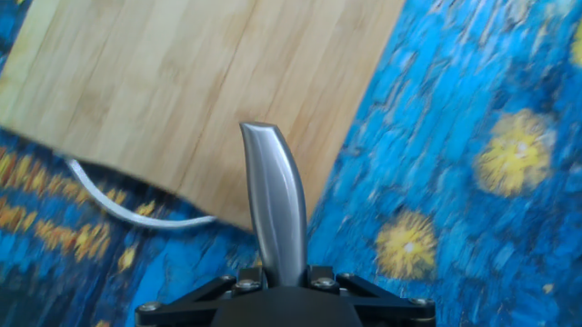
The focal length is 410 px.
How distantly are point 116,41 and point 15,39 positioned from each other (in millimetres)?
78

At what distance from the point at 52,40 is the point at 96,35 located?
0.099ft

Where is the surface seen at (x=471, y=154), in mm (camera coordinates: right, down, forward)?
(133, -4, 310)

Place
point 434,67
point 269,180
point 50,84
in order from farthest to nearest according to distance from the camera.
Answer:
point 434,67 → point 50,84 → point 269,180

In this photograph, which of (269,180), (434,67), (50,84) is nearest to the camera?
(269,180)

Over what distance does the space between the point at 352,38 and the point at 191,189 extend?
15.4cm

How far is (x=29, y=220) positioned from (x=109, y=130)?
0.297ft

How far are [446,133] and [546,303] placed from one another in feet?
0.500

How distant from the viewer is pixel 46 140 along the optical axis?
0.921 ft

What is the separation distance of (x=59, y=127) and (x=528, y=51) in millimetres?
342

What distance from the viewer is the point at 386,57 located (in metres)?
0.305

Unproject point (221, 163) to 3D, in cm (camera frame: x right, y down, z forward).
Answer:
(-5.0, 0.2, 28.5)

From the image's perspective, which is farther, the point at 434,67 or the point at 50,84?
the point at 434,67

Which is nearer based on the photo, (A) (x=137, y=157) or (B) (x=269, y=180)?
(B) (x=269, y=180)

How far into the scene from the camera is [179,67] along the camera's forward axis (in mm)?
283

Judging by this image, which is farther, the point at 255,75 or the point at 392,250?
the point at 392,250

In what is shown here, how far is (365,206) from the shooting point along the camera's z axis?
0.307 meters

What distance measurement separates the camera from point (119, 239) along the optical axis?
0.978ft

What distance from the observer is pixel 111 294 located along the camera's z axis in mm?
298

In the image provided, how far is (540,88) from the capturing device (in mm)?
311

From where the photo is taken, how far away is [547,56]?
1.017 ft

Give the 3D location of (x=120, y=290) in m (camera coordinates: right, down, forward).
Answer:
(-0.125, 0.094, 0.298)

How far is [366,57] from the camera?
0.291 m
